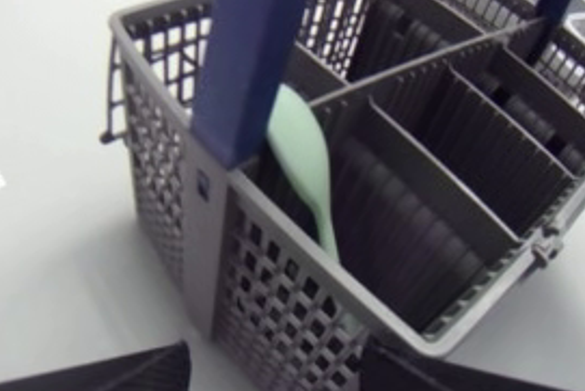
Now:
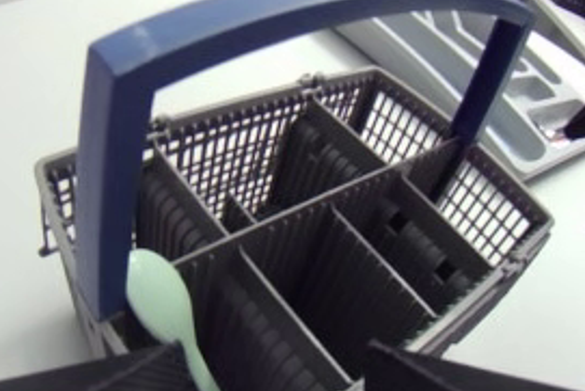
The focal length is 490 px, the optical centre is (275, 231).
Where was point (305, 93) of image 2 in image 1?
out of view
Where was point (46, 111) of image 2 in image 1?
[78, 20]
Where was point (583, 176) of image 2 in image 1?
out of view
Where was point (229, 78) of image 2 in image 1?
out of view
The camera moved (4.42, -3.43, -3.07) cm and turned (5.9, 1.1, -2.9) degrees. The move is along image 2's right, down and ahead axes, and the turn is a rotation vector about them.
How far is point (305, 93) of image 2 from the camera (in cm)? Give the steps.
Match in image 1: out of view, so can't triangulate
Depth by eye ≈ 26.8 cm
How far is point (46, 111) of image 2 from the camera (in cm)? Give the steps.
Match in image 1: (78, 20)
Lens distortion: too large to triangulate
Depth by eye ≈ 38.4 cm
